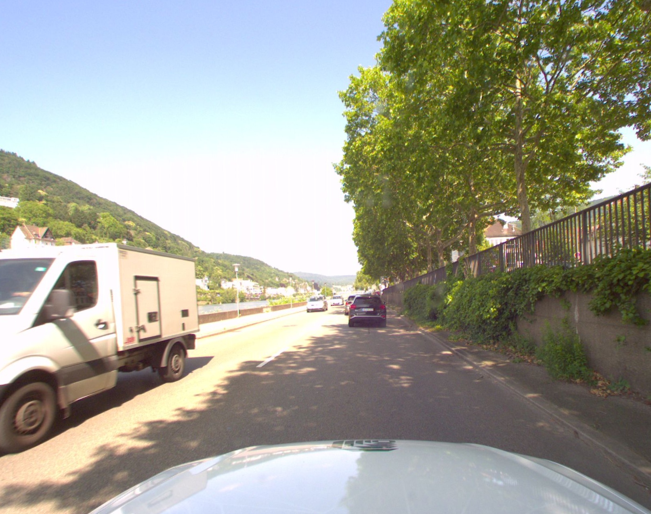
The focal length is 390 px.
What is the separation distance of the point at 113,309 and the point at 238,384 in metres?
2.37

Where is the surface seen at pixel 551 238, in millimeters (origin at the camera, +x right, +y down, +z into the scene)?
(4334, -358, 7180)

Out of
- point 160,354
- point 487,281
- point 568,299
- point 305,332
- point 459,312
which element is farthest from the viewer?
point 305,332

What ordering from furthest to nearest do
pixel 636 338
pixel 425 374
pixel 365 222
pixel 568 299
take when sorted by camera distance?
pixel 365 222 → pixel 425 374 → pixel 568 299 → pixel 636 338

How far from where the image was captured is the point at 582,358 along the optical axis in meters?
5.48

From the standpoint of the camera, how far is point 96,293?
645cm

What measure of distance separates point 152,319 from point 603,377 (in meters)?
7.12

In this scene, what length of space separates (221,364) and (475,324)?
6376 millimetres

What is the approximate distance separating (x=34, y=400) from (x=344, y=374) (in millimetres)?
4686

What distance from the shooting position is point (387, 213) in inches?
1027

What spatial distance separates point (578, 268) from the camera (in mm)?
5482

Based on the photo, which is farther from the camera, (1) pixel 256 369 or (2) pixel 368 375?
(1) pixel 256 369

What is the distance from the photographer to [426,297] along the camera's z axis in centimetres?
1663

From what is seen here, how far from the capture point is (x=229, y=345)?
13116 mm

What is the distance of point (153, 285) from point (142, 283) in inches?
7.9

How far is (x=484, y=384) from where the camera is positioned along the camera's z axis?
6.07m

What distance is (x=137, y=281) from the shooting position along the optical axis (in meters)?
6.66

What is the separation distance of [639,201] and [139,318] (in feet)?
24.1

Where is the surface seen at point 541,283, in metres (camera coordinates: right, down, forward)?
(3.74, 0.45, 6.45)

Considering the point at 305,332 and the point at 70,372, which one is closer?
the point at 70,372

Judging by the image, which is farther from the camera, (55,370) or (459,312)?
(459,312)

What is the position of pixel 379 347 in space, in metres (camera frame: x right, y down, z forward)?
(1.57, 2.55, 10.84)

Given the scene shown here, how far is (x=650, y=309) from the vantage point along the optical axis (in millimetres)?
3820
